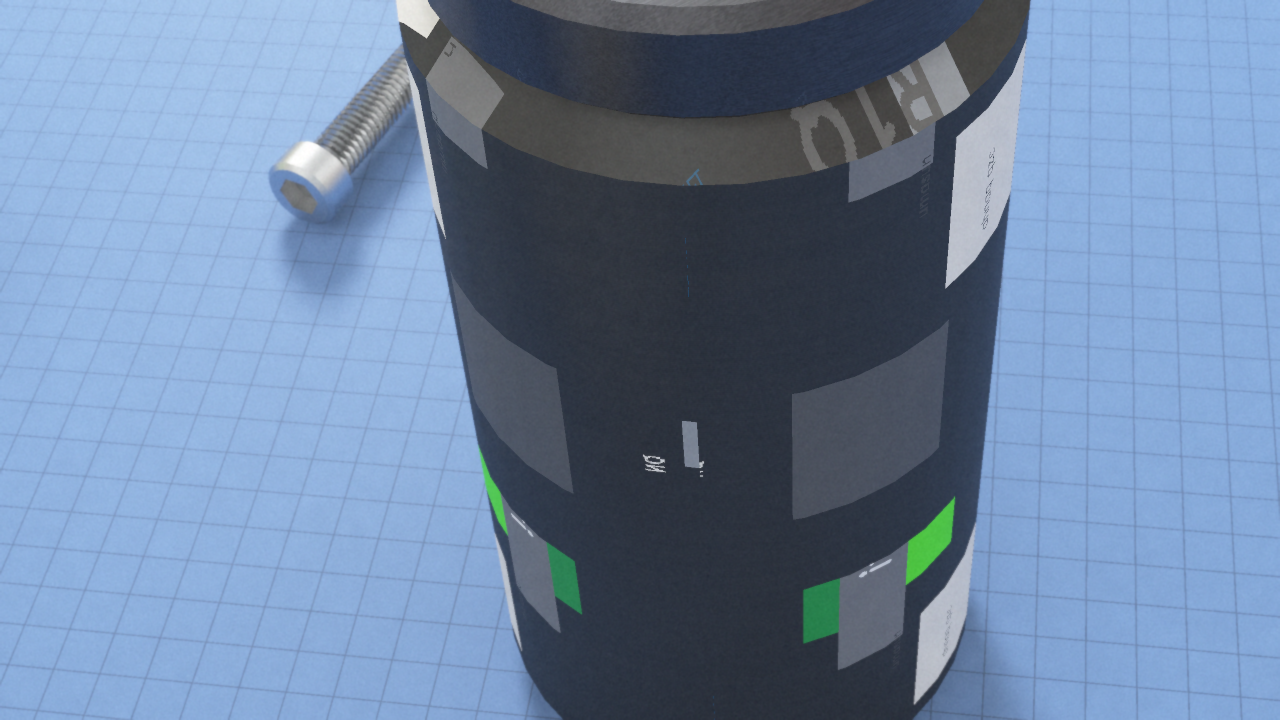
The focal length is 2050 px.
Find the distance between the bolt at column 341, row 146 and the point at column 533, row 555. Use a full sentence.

A string stretched from the bolt at column 341, row 146 to the point at column 533, row 555 would measure 0.141 meters.

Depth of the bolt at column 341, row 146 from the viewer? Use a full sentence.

The bolt at column 341, row 146 appears at a camera distance of 0.405 meters.

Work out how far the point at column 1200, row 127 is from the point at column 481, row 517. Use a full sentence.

The real-world distance between the point at column 1200, row 127 and the point at column 481, row 517 is approximately 0.167 meters.

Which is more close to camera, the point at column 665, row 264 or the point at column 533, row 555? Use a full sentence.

Of the point at column 533, row 555 and the point at column 665, row 264, the one nearer the lens is the point at column 665, row 264.

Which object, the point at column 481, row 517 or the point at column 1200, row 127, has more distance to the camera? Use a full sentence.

Between the point at column 481, row 517 and the point at column 1200, row 127, the more distant from the lens is the point at column 1200, row 127.

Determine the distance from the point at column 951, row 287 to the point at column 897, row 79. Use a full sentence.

The actual distance between the point at column 951, row 287 and the point at column 897, row 79 is close to 0.035 meters.

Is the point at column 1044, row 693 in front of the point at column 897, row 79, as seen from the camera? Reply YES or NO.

NO.

